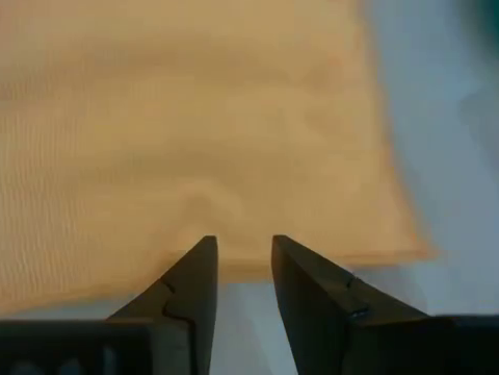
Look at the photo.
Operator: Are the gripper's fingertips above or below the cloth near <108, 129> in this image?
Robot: below
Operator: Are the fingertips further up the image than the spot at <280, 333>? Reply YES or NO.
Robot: YES
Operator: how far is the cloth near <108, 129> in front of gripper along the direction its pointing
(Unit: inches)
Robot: 2.1 in
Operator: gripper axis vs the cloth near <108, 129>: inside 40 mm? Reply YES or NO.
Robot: NO
